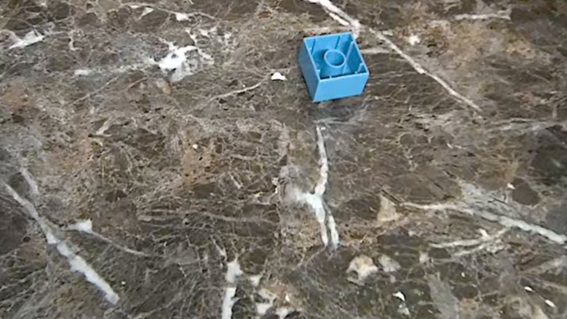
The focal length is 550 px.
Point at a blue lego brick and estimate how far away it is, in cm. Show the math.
Pixel: (333, 66)
Endpoints: (327, 35), (339, 97)
Size in the image = sqrt((339 - 327)**2 + (97 - 35)**2) = 63 px
Real size ~ 3.9 cm
Distance from the camera = focal length * real size / size in the image = 550 * 3.9 / 63 = 34.0 cm
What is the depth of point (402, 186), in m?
0.315
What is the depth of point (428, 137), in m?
0.334
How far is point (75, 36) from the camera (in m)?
0.344
